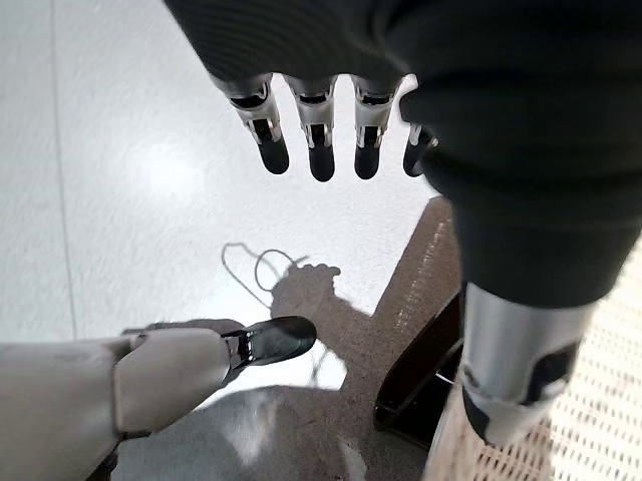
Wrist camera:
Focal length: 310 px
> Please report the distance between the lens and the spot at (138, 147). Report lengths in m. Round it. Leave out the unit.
0.54
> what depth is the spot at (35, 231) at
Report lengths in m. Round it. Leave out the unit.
0.49
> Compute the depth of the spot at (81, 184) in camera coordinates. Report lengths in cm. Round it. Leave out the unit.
52
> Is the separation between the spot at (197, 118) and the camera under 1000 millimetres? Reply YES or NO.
YES
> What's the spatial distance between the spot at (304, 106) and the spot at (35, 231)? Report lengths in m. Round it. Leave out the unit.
0.56
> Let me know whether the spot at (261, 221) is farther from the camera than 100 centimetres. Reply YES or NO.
NO
